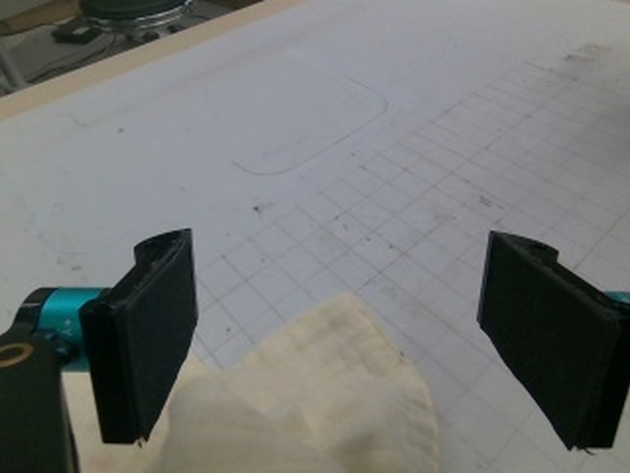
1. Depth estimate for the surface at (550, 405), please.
0.078 meters
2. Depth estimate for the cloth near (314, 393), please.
0.195 meters
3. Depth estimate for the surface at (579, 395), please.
0.071 meters
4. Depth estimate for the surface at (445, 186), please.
0.289 meters
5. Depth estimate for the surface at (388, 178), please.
0.295 meters
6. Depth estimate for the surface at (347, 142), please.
0.324 meters
